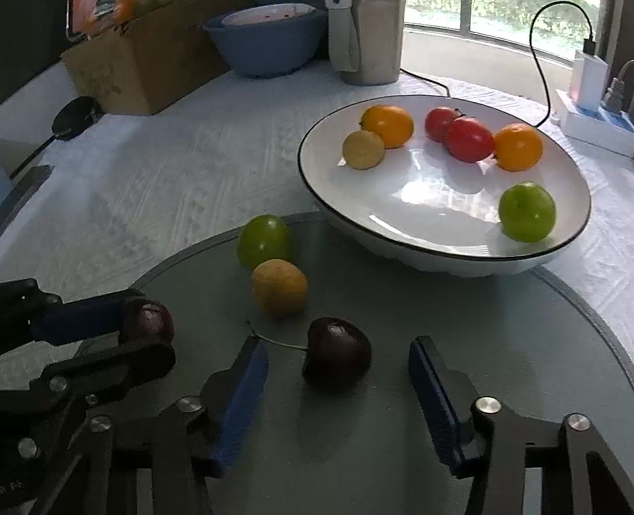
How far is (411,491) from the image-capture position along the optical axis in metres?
0.090

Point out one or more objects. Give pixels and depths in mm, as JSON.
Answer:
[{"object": "table", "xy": [186, 167], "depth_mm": 246}]

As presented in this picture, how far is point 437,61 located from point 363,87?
154.3 cm

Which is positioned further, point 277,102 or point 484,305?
point 277,102

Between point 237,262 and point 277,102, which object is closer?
point 237,262

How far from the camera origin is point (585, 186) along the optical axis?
0.135 m

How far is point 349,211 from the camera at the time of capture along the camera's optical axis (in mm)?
171

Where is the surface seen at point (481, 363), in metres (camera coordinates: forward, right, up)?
(0.117, 0.068, -0.044)

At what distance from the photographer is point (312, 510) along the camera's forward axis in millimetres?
90

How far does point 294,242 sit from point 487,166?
0.460 ft

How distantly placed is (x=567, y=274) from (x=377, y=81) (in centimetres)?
27.6

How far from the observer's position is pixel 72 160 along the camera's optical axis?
0.315m

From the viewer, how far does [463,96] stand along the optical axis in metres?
0.284

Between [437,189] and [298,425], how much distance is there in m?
0.151

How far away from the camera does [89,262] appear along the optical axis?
0.632 feet

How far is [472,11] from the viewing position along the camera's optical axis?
1.172 m

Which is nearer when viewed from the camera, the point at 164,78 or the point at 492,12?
the point at 164,78

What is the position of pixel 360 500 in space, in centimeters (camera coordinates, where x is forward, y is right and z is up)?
(9.1, 1.4, -8.7)
